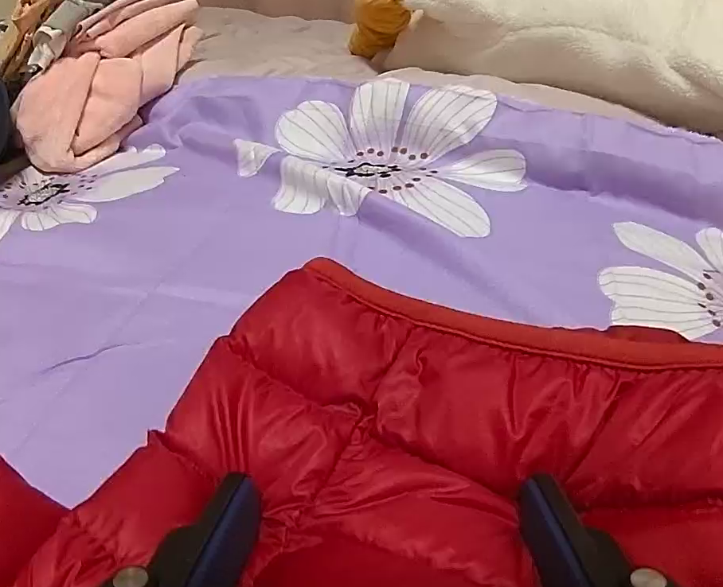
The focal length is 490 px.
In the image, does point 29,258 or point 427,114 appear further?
point 427,114

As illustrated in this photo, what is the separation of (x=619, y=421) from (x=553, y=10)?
1.371 feet

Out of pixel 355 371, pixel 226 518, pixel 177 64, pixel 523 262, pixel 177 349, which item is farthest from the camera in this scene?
pixel 177 64

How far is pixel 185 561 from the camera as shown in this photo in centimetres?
7.6

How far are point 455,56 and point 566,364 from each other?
0.433m

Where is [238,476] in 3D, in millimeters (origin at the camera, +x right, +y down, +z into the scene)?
(-29, 41, 106)

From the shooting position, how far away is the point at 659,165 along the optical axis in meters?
0.323

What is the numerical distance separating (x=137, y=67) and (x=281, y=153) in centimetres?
24.8

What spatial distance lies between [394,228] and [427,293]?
5.6cm

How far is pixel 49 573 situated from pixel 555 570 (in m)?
0.114

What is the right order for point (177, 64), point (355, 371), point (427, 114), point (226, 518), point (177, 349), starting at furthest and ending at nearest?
1. point (177, 64)
2. point (427, 114)
3. point (177, 349)
4. point (355, 371)
5. point (226, 518)

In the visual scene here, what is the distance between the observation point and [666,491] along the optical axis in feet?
0.345

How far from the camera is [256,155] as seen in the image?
35.2 cm

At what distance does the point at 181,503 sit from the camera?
0.369 ft

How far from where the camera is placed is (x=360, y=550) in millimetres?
106

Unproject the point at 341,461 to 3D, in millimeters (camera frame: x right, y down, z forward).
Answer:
(-6, 45, 127)

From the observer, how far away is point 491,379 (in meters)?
0.134

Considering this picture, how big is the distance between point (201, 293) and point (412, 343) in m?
0.121

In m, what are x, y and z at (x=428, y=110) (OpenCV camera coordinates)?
(0.051, -0.149, 0.378)

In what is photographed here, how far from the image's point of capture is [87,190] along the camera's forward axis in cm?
36.1

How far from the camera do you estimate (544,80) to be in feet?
1.387

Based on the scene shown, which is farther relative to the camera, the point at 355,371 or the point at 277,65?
the point at 277,65

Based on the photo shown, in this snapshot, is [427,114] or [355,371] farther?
[427,114]
